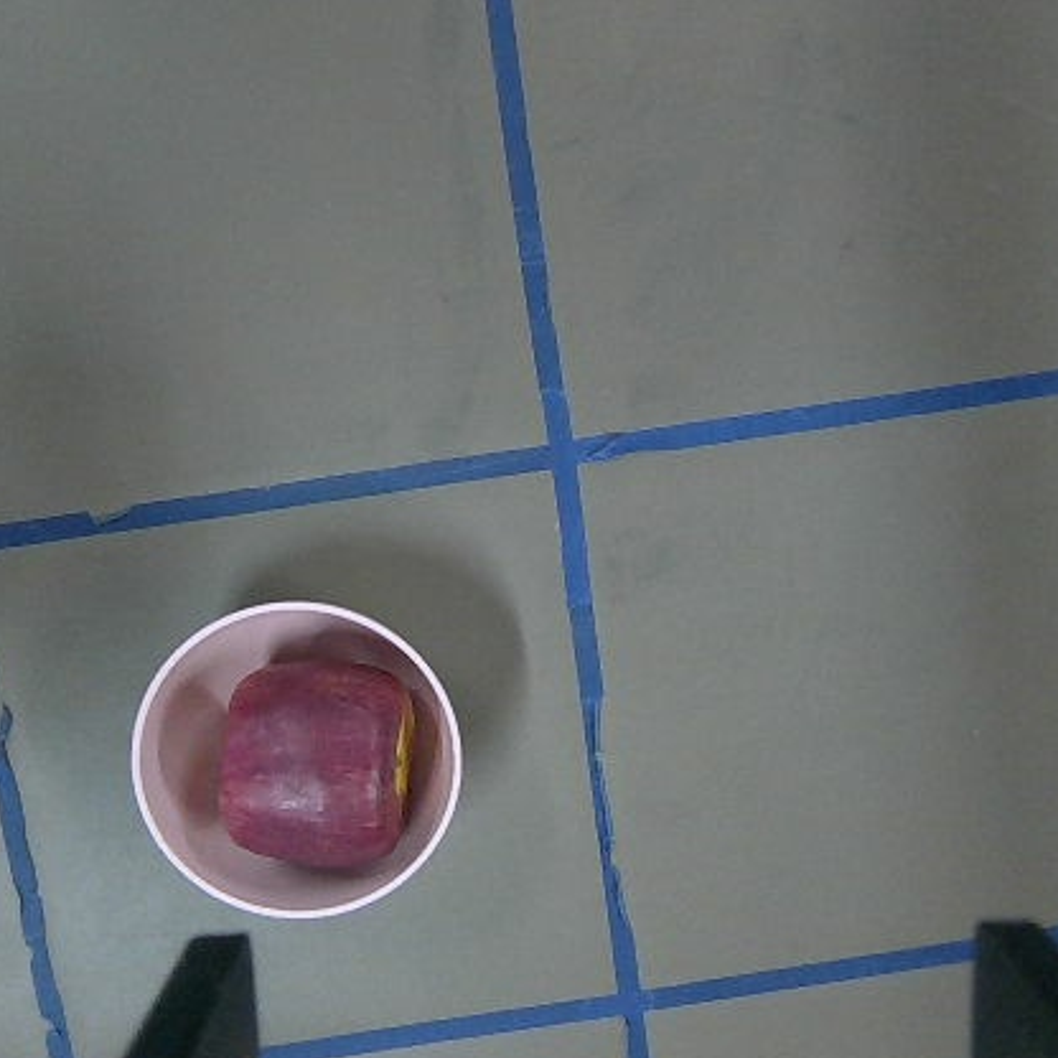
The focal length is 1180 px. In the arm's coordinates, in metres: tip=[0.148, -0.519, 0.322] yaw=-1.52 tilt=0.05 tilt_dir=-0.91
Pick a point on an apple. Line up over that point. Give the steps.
Apple: pixel (319, 731)
Going straight down, the gripper lands at: (521, 614)
Gap right in the image ≈ -0.075 m
Gap up in the image ≈ -0.031 m
Image right, in the arm's axes = (cos(yaw), sin(yaw)) = (cos(-1.52), sin(-1.52)) = (0.051, -0.999)
Image up, in the arm's axes = (-sin(yaw), cos(yaw)) = (0.999, 0.051)
Move = gap right × image right + gap up × image up = -0.075 × (0.051, -0.999) + (-0.031) × (0.999, 0.051) = (-0.035, 0.073) m
New position = tip + move = (0.148, -0.519) + (-0.035, 0.073) = (0.113, -0.446) m
Length of the move = √((-0.035)² + 0.073²) = 0.081 m
Lined up already (within 0.02 m)? 0.081 ≥ 0.02, so no
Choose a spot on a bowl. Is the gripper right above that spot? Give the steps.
Bowl: pixel (184, 705)
Going straight down, the gripper lands at: (521, 614)
Gap right in the image ≈ -0.130 m
Gap up in the image ≈ -0.026 m
Image right, in the arm's axes = (cos(yaw), sin(yaw)) = (cos(-1.52), sin(-1.52)) = (0.051, -0.999)
Image up, in the arm's axes = (-sin(yaw), cos(yaw)) = (0.999, 0.051)
Move = gap right × image right + gap up × image up = -0.130 × (0.051, -0.999) + (-0.026) × (0.999, 0.051) = (-0.033, 0.129) m
New position = tip + move = (0.148, -0.519) + (-0.033, 0.129) = (0.115, -0.390) m
Length of the move = √((-0.033)² + 0.129²) = 0.133 m
Lined up (within 0.02 m)? 0.133 ≥ 0.02, so no
